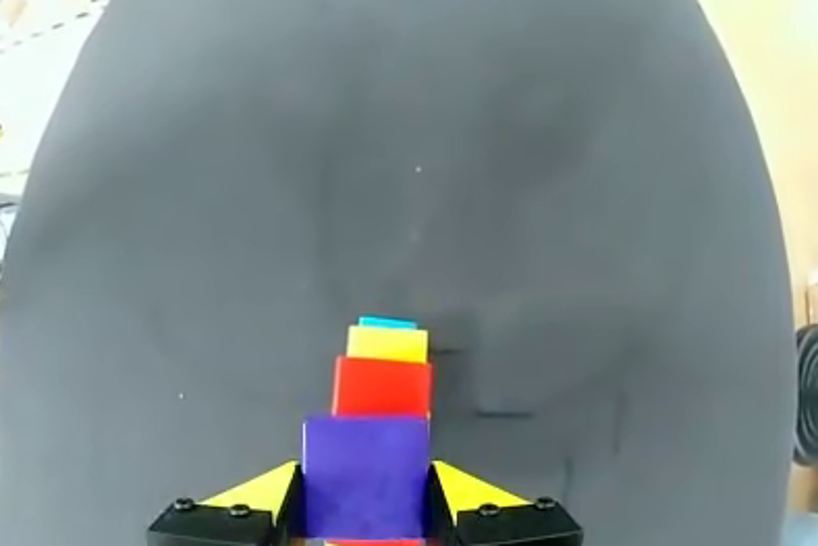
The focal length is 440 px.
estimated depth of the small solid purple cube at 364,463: 98 millimeters.
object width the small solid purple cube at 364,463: 29 millimeters.
